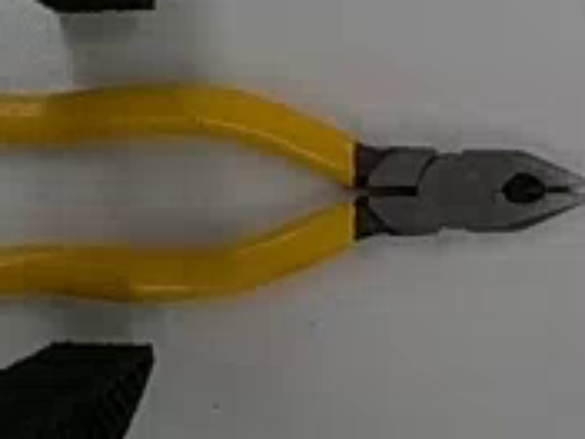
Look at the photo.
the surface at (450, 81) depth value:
19 cm
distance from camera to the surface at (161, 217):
19 cm
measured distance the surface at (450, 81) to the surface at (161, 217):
8 cm
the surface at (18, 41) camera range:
18 cm
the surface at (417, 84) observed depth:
19 cm
